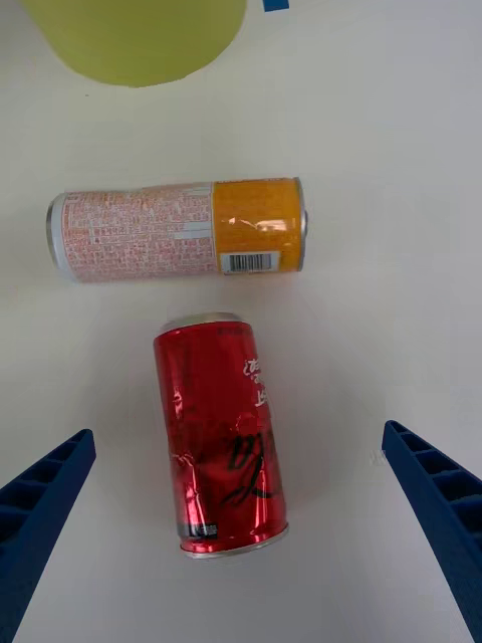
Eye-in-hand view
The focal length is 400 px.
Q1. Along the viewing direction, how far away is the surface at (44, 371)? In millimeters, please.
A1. 234 mm from the camera.

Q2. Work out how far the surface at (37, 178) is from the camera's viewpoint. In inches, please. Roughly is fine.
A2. Depth: 11 in.

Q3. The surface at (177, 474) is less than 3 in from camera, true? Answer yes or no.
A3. no

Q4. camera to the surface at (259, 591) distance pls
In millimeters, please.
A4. About 202 mm.

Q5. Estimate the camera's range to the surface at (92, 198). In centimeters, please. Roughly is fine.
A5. 20 cm.

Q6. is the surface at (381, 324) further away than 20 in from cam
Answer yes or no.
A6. no

